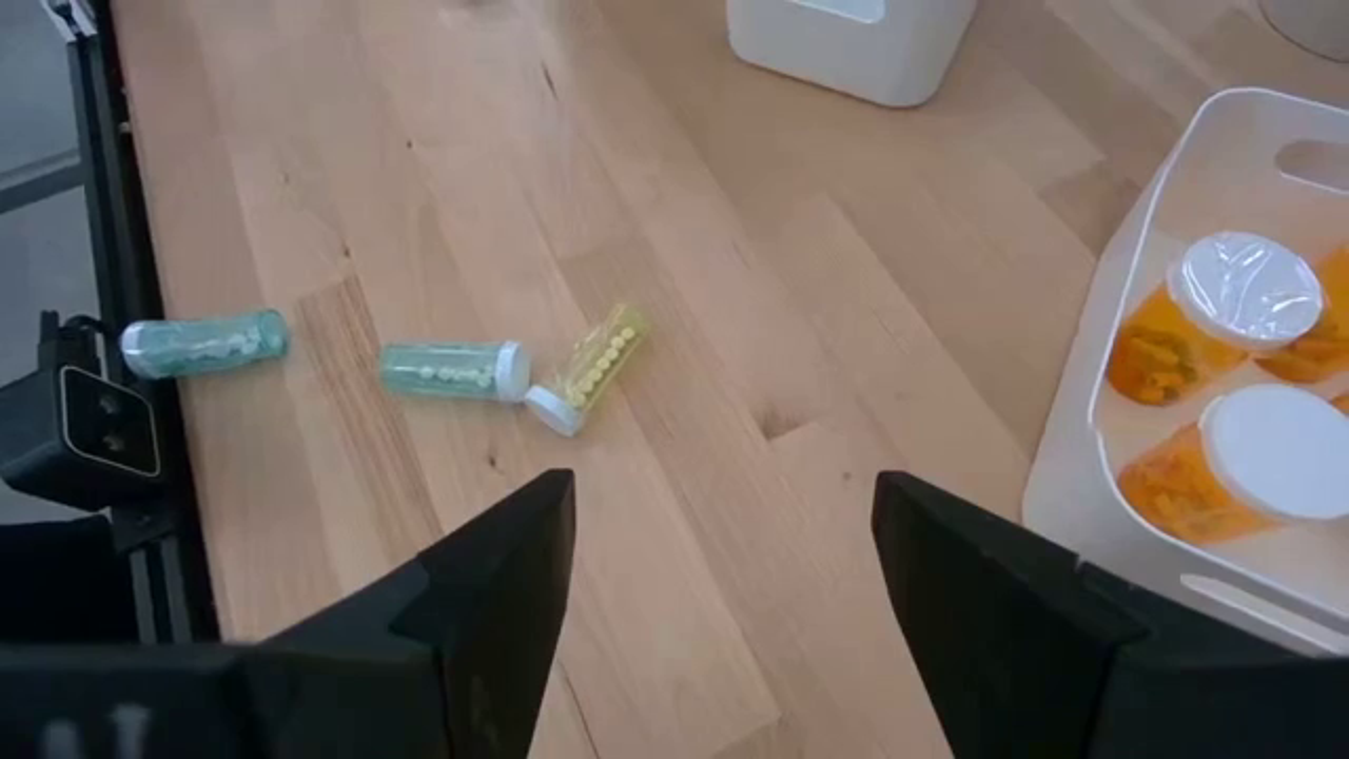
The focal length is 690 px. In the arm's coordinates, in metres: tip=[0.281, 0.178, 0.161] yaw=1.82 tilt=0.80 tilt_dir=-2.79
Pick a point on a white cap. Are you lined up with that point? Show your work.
White cap: pixel (1272, 431)
Spot straight below the gripper: (749, 618)
Error right in the image: about 0.171 m
Error up in the image: about 0.048 m
Image right, in the arm's axes = (cos(yaw), sin(yaw)) = (cos(1.82), sin(1.82)) = (-0.247, 0.969)
Image up, in the arm's axes = (-sin(yaw), cos(yaw)) = (-0.969, -0.247)
Move = error right * image right + error up * image up = 0.171 * (-0.247, 0.969) + 0.048 * (-0.969, -0.247) = (-0.089, 0.154) m
Goal = tip + move = (0.281, 0.178) + (-0.089, 0.154) = (0.192, 0.332) m
Length of the move = sqrt((-0.089)^2 + 0.154^2) = 0.178 m
Lined up (within 0.02 m)? 0.178 >= 0.02, so no
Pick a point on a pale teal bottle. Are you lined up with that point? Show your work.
Pale teal bottle: pixel (171, 348)
Spot straight below the gripper: (749, 618)
Error right in the image: about -0.256 m
Error up in the image: about 0.116 m
Image right, in the arm's axes = (cos(yaw), sin(yaw)) = (cos(1.82), sin(1.82)) = (-0.247, 0.969)
Image up, in the arm's axes = (-sin(yaw), cos(yaw)) = (-0.969, -0.247)
Move = error right * image right + error up * image up = -0.256 * (-0.247, 0.969) + 0.116 * (-0.969, -0.247) = (-0.049, -0.277) m
Goal = tip + move = (0.281, 0.178) + (-0.049, -0.277) = (0.232, -0.099) m
Length of the move = sqrt((-0.049)^2 + (-0.277)^2) = 0.281 m
Lined up (within 0.02 m)? 0.281 >= 0.02, so no
